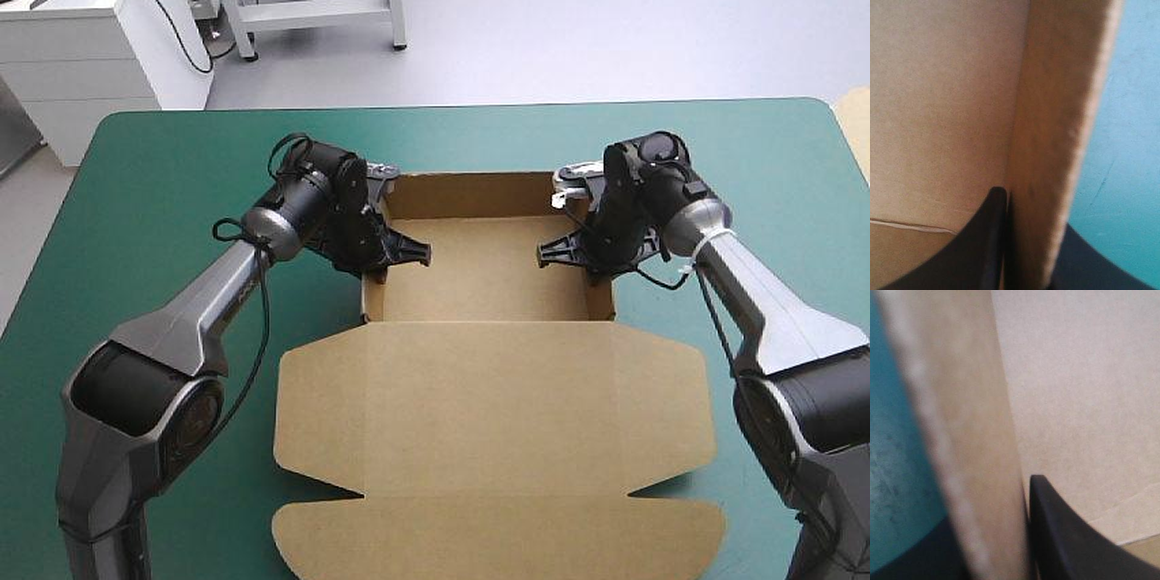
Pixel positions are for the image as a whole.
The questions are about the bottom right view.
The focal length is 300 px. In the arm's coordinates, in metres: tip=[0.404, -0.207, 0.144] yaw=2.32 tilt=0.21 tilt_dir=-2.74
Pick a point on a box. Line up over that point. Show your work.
Box: at (1099, 380)
Spot straight below the gripper: (1001, 458)
Offset right in the image ≈ 0.057 m
Offset up in the image ≈ 0.044 m
Image right, in the arm's axes = (cos(yaw), sin(yaw)) = (cos(2.32), sin(2.32)) = (-0.681, 0.732)
Image up, in the arm's axes = (-sin(yaw), cos(yaw)) = (-0.732, -0.681)
Move = offset right · image right + offset up · image up = 0.057 · (-0.681, 0.732) + 0.044 · (-0.732, -0.681) = (-0.071, 0.012) m
Target = tip + move = (0.404, -0.207) + (-0.071, 0.012) = (0.333, -0.195) m
Distance to move = √((-0.071)² + 0.012²) = 0.072 m
Lined up to begin with (within 0.02 m)? 0.072 ≥ 0.02, so no
